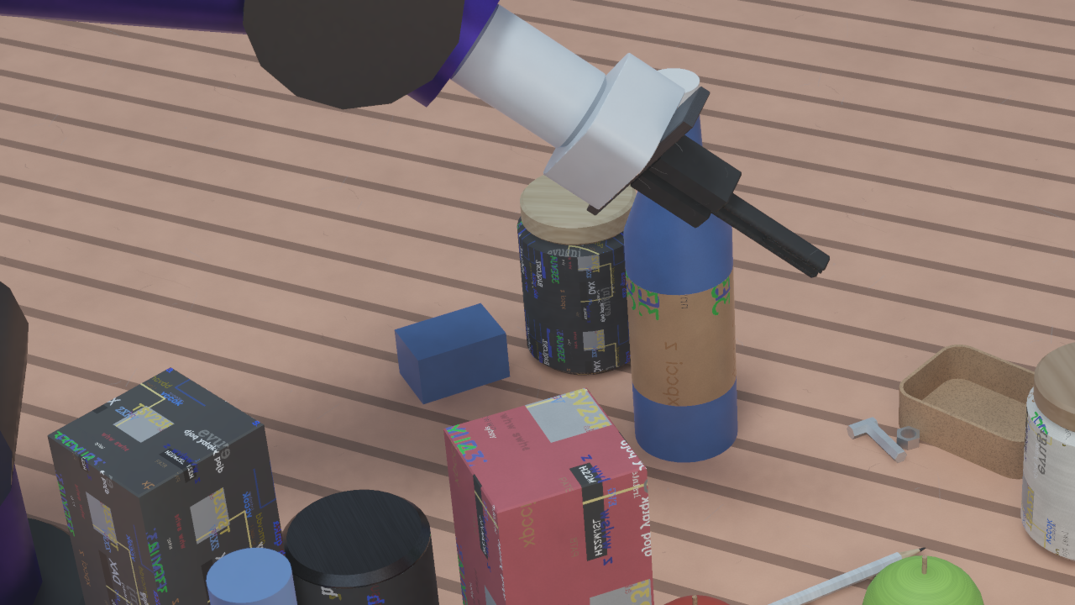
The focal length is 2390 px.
- Which has more distance from the camera: the spot at pixel (507, 214) or the bottle at (681, 325)?
(A) the spot at pixel (507, 214)
(B) the bottle at (681, 325)
- (A) the spot at pixel (507, 214)
- Camera-to-hex key at (878, 437) range?
(A) 137 centimeters
(B) 1430 centimeters
(C) 654 centimeters
(D) 299 centimeters
- (A) 137 centimeters
- I want the one farther from the camera, the spot at pixel (988, 562) or the spot at pixel (448, 226).
(A) the spot at pixel (448, 226)
(B) the spot at pixel (988, 562)
- (A) the spot at pixel (448, 226)
